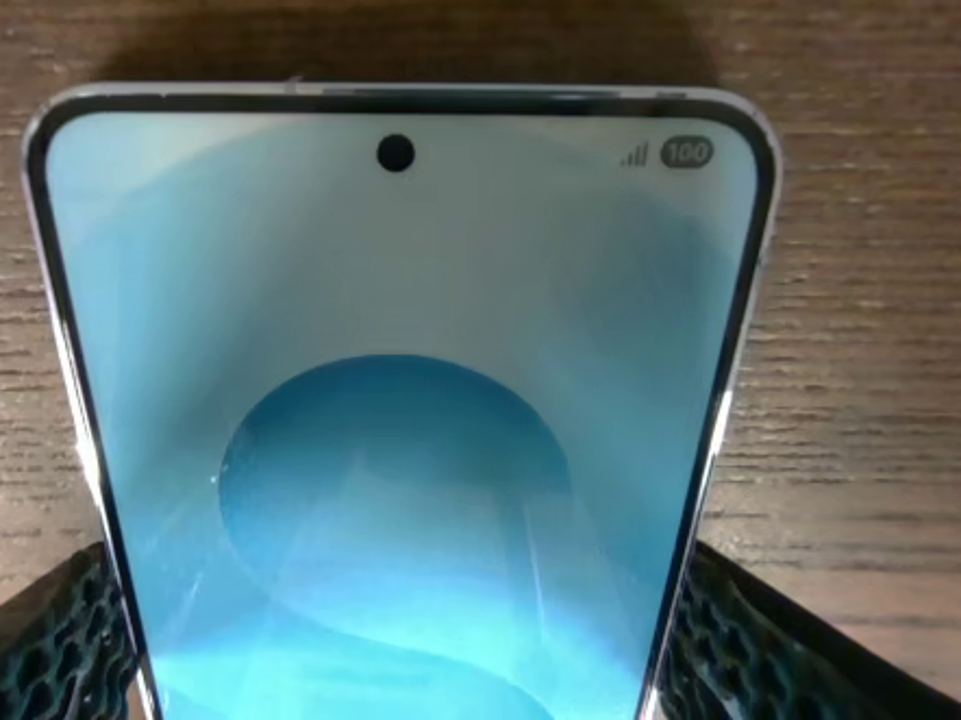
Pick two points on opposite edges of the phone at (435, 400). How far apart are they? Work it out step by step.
Real size ≈ 6.4 cm
Edge pixels: (70, 400), (729, 400)
Size in the image = 729 - 70 = 659 px
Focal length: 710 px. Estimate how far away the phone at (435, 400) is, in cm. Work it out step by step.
Distance from the camera = focal length · real size / size in the image = 710 · 6.4 / 659 = 6.9 cm
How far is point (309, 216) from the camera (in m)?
0.061
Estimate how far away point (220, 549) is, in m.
0.075
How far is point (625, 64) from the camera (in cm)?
6.7
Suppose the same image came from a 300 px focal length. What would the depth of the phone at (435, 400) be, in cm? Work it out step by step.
Distance from the camera = focal length · real size / size in the image = 300 · 6.4 / 659 = 2.9 cm
